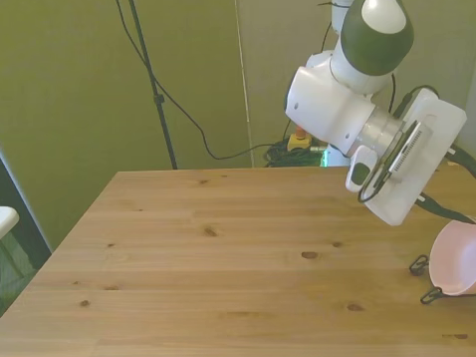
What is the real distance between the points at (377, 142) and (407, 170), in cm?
6.6
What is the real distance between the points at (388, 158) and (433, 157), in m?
0.066
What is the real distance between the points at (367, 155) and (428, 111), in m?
0.111
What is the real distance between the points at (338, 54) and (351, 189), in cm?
19.7
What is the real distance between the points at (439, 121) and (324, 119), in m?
0.169
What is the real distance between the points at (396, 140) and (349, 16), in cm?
18.2
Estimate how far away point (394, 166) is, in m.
0.590
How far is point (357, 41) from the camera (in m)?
0.520
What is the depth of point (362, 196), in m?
0.588
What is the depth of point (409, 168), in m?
0.585
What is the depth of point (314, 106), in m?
0.570
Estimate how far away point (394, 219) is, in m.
0.591
